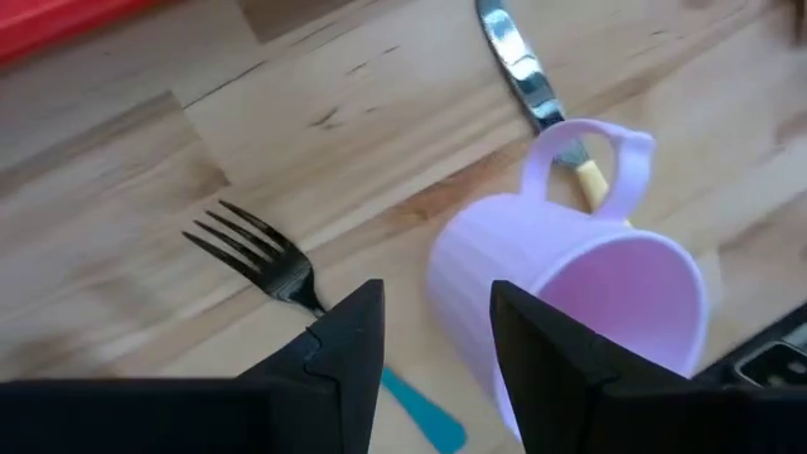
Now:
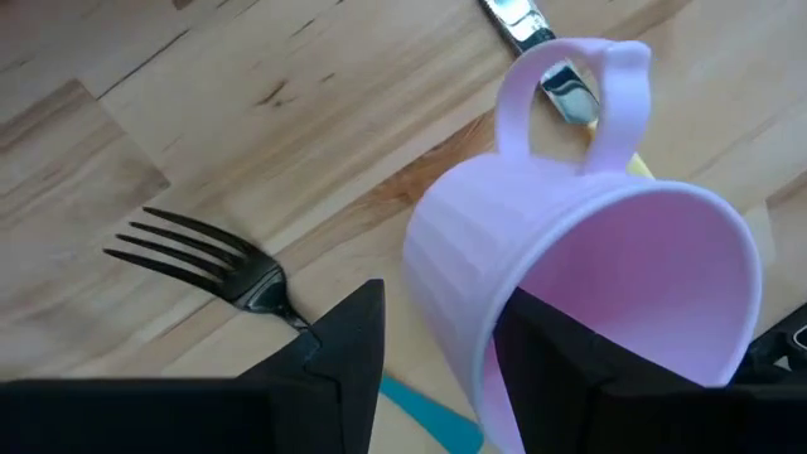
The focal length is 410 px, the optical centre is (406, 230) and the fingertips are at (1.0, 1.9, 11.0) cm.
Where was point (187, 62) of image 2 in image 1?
[260, 86]
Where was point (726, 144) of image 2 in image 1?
[686, 197]
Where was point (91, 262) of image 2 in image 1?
[151, 244]
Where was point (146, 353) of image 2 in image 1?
[186, 329]
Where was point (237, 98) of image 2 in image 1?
[295, 119]
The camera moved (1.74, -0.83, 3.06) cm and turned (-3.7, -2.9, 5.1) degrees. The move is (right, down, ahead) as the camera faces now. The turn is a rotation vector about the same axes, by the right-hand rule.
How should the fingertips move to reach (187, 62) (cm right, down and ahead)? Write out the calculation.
Match in image 1: (260, 86)
Lens distortion: small
Corrected for the turn = (260, 86) rotated by (3.7, 2.9, -5.1) degrees = (266, 71)
Shift in x = 266 - 187 = 79 px
Pixels from centre = 266 - 406 = -140 px
Depth = (focal length * move right - pixels from centre * move ahead) / shift = (410 * 1.74 - (-140) * 3.06) / 79 = (713.4 - (-428.4)) / 79 = 1141.8 / 79 = 14.5 cm
Right of the camera = (x - centre x) * depth / focal length = (187 - 406) * 14.5 / 410 = -7.7 cm
Down from the camera = (y - centre y) * depth / focal length = (62 - 230) * 14.5 / 410 = -5.9 cm
Offset = (right, down, depth) - fingertips = (-7.7, -5.9, 14.5) - (1.0, 1.9, 11.0) = (-8.7, -7.8, 3.5) cm
Between the fingers? no
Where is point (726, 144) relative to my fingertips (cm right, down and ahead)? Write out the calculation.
Match in image 1: (686, 197)
Lens distortion: small, but the shift is too small to rely on once the turn is undone
Depth ≈ 21.0 cm
Right of the camera ≈ 16.7 cm
Down from the camera ≈ -4.5 cm
Offset = (right, down, depth) - fingertips = (16.7, -4.5, 21.0) - (1.0, 1.9, 11.0) = (15.7, -6.4, 10.0) cm
Between the fingers? no
